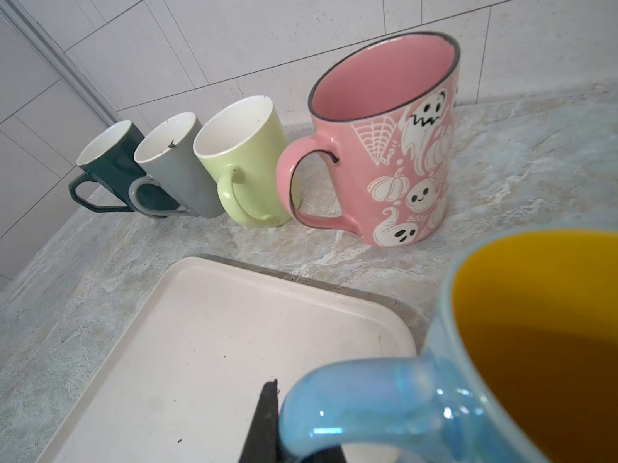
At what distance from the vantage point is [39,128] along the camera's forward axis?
52.2 cm

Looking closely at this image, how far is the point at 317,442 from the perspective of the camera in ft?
0.196

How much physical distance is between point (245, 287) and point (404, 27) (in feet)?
1.042

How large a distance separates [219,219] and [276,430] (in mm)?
301

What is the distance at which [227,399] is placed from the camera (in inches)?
7.52

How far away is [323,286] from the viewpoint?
22.8 centimetres

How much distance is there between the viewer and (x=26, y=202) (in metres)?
0.508

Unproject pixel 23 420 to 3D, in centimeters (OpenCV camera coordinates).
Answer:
(-30.8, 19.0, 24.6)

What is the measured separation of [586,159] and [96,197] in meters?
0.742

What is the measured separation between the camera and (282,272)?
0.827ft

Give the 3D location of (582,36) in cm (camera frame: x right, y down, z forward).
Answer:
(24.8, -16.6, 26.8)

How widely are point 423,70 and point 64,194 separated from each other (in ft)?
2.411

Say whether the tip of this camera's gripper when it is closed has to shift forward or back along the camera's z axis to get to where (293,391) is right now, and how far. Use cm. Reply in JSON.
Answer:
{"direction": "back", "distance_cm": 2.5}

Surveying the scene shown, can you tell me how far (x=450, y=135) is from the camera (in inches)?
6.82

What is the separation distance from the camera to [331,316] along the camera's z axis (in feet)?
0.671

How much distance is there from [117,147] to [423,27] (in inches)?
14.59

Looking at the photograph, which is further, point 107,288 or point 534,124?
point 107,288

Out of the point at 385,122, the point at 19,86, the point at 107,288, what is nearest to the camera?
the point at 385,122

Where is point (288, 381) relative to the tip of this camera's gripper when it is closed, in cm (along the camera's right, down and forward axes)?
(-0.8, 4.7, 9.5)

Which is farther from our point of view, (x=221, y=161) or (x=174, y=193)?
(x=174, y=193)

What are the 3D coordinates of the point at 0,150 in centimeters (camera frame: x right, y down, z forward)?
(-59.6, -14.8, 47.6)

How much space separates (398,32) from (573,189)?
231mm

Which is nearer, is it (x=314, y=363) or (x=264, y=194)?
(x=314, y=363)

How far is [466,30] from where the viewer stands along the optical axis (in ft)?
0.959

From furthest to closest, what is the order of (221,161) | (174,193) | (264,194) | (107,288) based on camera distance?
(107,288) → (174,193) → (264,194) → (221,161)

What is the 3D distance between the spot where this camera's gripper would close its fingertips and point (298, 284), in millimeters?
135

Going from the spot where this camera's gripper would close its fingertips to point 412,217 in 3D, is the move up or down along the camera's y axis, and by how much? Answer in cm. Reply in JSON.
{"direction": "up", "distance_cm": 6.5}
